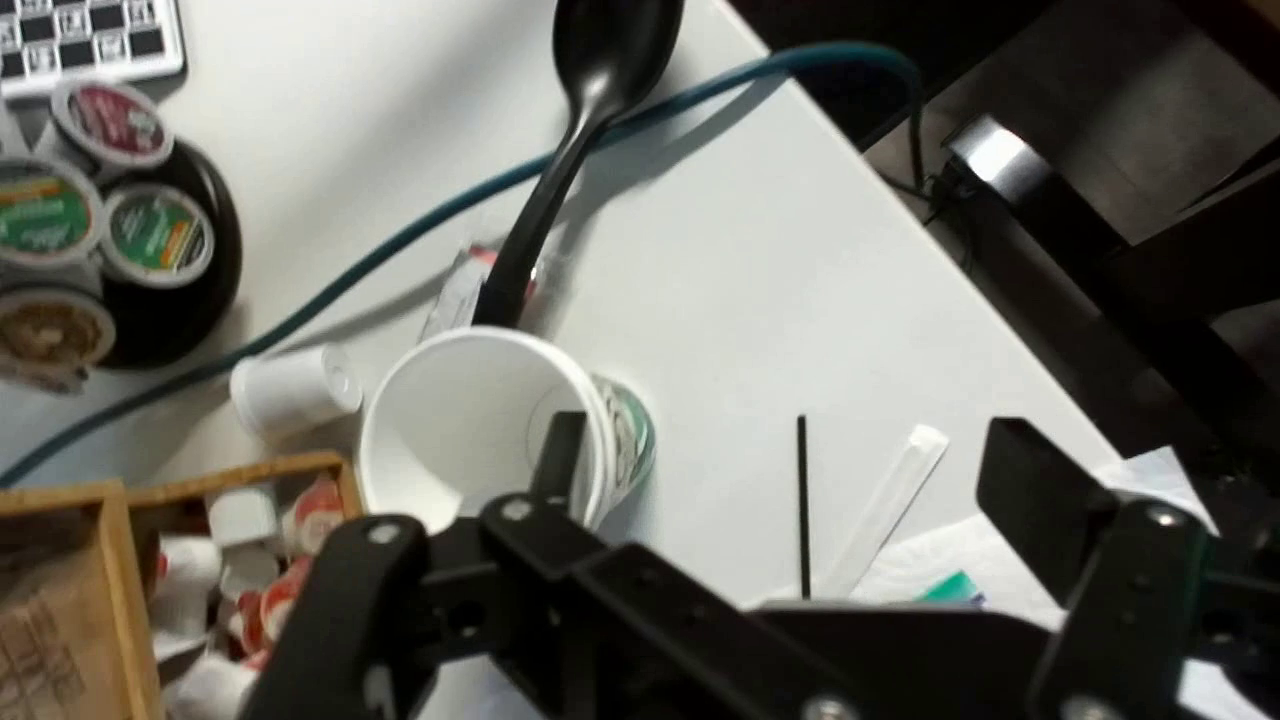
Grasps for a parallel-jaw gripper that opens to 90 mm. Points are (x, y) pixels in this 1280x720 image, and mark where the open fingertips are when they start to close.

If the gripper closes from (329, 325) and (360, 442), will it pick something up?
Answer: Yes

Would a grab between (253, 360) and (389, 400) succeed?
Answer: Yes

